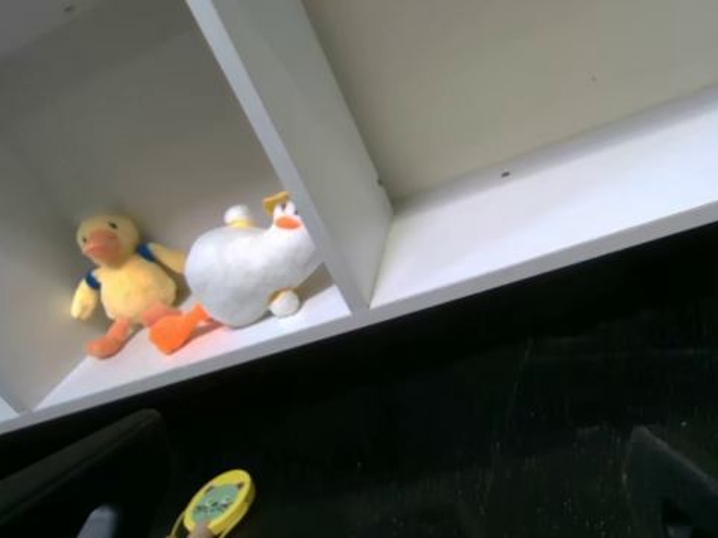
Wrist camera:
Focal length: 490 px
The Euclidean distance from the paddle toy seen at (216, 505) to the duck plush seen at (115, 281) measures 238 mm.
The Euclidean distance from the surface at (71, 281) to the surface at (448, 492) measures 415 mm.
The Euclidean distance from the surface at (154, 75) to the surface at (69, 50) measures 73 mm.
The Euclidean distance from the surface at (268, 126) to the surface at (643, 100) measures 344 mm.
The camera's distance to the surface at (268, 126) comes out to 288 mm.
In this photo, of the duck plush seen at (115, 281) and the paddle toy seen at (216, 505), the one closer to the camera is the paddle toy.
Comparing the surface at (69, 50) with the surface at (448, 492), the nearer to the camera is the surface at (448, 492).
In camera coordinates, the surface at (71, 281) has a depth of 503 mm.
